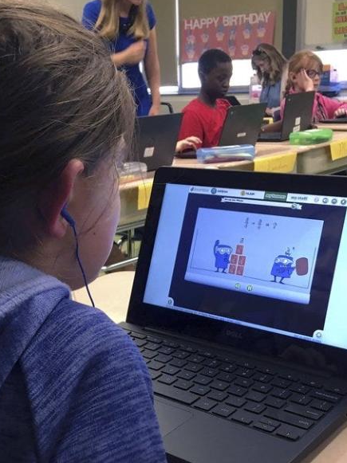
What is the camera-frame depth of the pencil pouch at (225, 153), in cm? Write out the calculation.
Edges: (196, 155), (255, 151)
True size across the line of sight ≈ 20.2 cm
Size in the image = √((255 − 196)² + (155 − 151)²) = 59 px
Focal length ≈ 640 px
Distance from the camera = focal length × true size ÷ size in the image = 640 × 20.2 ÷ 59 = 219.1 cm
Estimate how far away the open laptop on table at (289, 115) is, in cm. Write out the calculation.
Edges: (258, 140), (314, 92)
True size across the line of sight ≈ 31.5 cm
Size in the image = √((314 − 258)² + (140 − 92)²) = 74 px
Distance from the camera = focal length × true size ÷ size in the image = 640 × 31.5 ÷ 74 = 272.4 cm
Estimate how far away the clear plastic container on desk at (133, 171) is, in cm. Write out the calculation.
Edges: (120, 172), (147, 172)
True size across the line of sight ≈ 7.1 cm
Size in the image = 147 − 120 = 27 px
Distance from the camera = focal length × true size ÷ size in the image = 640 × 7.1 ÷ 27 = 168.3 cm
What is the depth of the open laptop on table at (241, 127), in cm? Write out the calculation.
Edges: (223, 123), (264, 123)
True size across the line of sight ≈ 14.9 cm
Size in the image = 264 − 223 = 41 px
Distance from the camera = focal length × true size ÷ size in the image = 640 × 14.9 ÷ 41 = 232.6 cm
